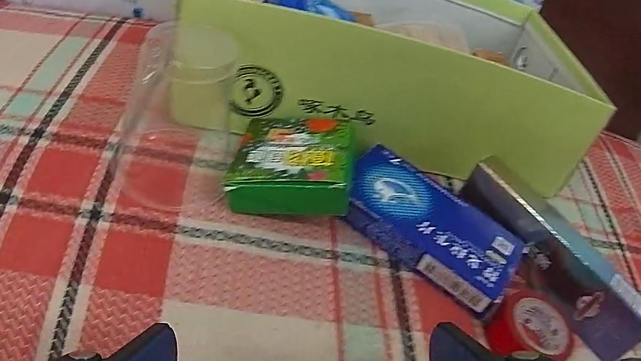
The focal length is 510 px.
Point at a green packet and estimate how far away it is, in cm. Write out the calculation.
Position in the image: (288, 167)
Opposite edges: (230, 164), (353, 167)
Apparent size = √((353 - 230)² + (167 - 164)²) = 123 px
Actual size ≈ 6.3 cm
Distance = focal length · actual size / apparent size = 510 · 6.3 / 123 = 26.1 cm
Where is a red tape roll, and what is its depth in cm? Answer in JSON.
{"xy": [529, 325], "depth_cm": 23.3}
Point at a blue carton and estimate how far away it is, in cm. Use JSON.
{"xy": [428, 226], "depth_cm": 26.0}
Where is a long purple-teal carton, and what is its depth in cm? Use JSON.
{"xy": [561, 263], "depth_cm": 25.9}
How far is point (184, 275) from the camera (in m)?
0.224
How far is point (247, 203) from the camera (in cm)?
25.1
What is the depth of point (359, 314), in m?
0.233
